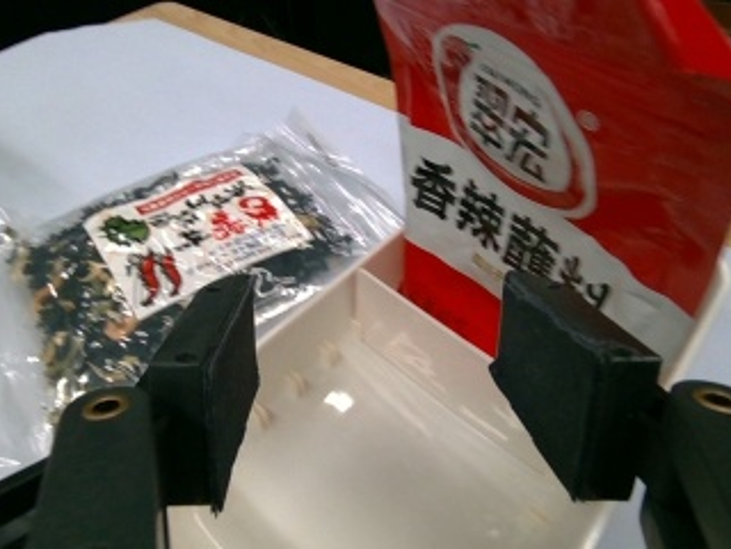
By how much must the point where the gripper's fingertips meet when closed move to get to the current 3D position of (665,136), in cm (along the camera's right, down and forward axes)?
(7.0, -4.2, 1.0)

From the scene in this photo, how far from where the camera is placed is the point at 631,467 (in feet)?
0.251

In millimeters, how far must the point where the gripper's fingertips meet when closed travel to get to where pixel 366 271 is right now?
153

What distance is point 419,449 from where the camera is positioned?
246 mm

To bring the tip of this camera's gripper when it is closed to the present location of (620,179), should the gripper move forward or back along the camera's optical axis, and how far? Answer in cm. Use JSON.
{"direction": "forward", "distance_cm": 2.9}

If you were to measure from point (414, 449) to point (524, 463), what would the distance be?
51 millimetres

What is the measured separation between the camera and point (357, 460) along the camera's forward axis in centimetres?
24.2

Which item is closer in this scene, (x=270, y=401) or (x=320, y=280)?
(x=270, y=401)

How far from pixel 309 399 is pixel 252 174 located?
18.1 centimetres

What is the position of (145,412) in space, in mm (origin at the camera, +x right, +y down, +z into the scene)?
(-29, 18, 62)

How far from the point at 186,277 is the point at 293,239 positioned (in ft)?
0.238

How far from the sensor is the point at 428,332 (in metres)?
0.244

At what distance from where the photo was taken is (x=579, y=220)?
164 millimetres

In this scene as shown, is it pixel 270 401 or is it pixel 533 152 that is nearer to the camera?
pixel 533 152

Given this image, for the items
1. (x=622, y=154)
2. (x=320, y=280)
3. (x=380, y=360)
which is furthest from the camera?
(x=320, y=280)

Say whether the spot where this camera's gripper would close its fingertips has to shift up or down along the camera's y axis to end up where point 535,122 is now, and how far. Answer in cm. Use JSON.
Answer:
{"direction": "up", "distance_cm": 5.5}

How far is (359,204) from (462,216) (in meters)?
0.142

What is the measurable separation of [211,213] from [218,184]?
0.035 meters

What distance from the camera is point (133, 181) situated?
0.386 meters

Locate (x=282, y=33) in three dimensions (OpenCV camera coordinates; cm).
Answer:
(-26.8, -77.2, 157.1)

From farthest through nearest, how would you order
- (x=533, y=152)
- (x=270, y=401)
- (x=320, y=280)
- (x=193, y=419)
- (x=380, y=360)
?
(x=320, y=280) → (x=380, y=360) → (x=270, y=401) → (x=533, y=152) → (x=193, y=419)

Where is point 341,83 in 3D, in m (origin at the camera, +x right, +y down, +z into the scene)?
(-0.025, -0.197, 0.511)

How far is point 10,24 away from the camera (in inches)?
43.07

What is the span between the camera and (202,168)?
370 millimetres

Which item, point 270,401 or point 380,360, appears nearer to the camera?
point 270,401

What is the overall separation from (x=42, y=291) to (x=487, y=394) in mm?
262

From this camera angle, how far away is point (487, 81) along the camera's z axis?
16.5 centimetres
